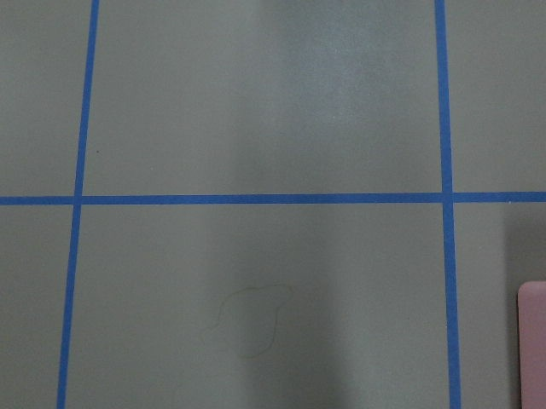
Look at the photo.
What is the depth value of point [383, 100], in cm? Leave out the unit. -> 40.7
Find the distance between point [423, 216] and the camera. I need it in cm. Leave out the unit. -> 38.6
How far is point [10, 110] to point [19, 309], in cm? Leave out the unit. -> 23.8
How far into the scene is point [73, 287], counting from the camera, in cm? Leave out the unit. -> 43.5
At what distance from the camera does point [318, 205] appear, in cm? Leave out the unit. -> 40.4
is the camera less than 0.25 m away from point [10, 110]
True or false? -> false
